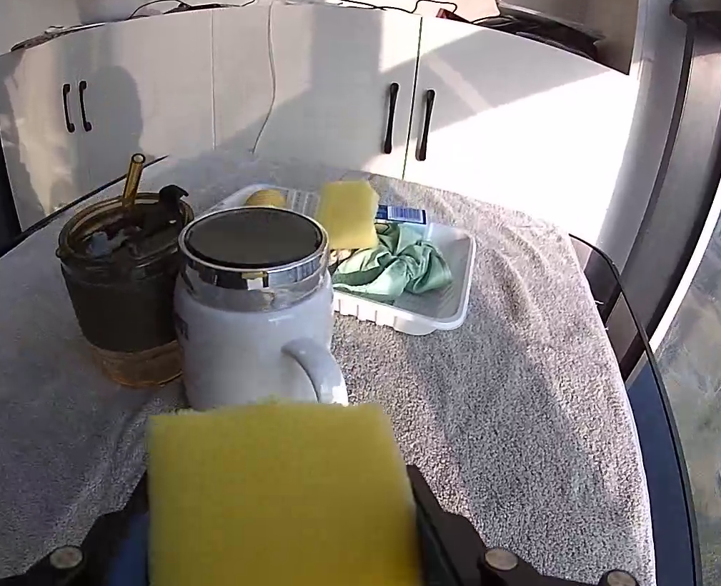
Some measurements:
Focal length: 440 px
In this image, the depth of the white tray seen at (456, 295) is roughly 37.3 centimetres.
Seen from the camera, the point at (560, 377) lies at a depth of 34.3 centimetres.
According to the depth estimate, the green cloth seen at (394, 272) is 37.0 centimetres from the camera.
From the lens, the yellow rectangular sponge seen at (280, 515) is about 8.8 centimetres away.
